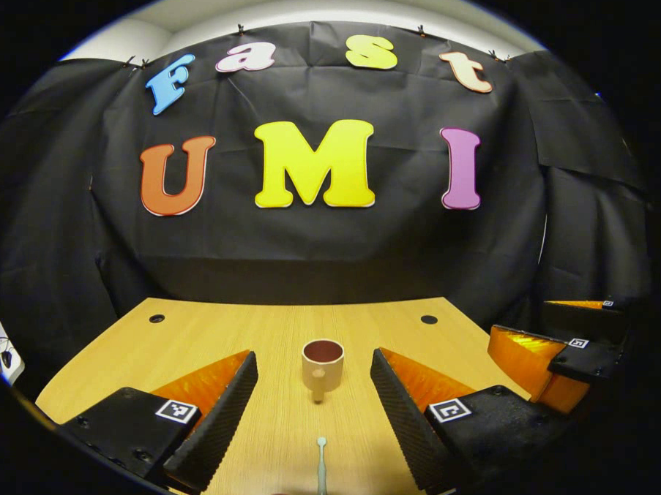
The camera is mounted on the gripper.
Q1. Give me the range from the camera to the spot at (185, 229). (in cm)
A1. 58.9 cm.

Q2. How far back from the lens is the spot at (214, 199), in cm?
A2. 59.1 cm.

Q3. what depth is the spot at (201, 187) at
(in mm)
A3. 582 mm.

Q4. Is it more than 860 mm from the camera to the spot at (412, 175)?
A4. No.

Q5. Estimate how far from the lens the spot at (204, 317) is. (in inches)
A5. 21.5 in.

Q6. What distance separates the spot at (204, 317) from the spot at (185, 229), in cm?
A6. 29.3 cm.

